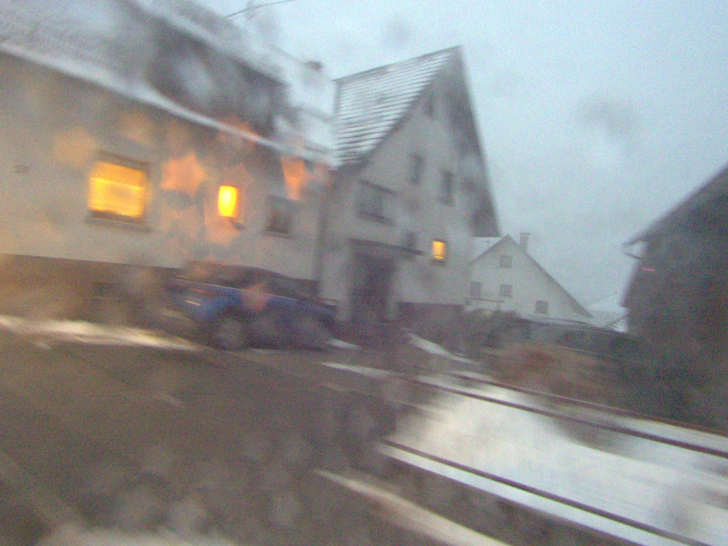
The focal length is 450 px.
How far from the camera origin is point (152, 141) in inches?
383

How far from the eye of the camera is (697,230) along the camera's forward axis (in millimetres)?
11898

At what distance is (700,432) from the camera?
749cm

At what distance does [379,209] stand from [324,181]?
2024 millimetres

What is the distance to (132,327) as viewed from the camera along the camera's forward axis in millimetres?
9229

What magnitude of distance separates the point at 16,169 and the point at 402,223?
1060 centimetres

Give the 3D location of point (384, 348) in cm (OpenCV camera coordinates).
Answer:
(58, 209, 1284)

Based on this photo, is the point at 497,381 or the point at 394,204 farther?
the point at 394,204

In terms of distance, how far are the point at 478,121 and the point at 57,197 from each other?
9.48m

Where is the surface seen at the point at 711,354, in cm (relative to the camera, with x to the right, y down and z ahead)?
(785, 177, 1013)

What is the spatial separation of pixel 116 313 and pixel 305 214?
576cm

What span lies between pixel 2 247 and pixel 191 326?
3.54m

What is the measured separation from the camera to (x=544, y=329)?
5933 mm

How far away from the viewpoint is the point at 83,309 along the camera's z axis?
29.1 feet

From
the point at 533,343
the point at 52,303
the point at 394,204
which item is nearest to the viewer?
the point at 533,343

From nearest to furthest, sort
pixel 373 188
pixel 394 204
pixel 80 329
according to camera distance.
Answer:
pixel 80 329 < pixel 373 188 < pixel 394 204

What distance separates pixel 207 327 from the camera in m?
7.87

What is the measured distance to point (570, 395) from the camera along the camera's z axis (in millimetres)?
5686

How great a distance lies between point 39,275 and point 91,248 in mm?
1008

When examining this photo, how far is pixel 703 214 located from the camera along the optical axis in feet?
37.9

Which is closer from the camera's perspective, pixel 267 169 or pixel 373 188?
pixel 267 169

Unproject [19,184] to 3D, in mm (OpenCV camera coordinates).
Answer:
(-6112, -1501, 7968)

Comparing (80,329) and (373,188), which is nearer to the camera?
(80,329)
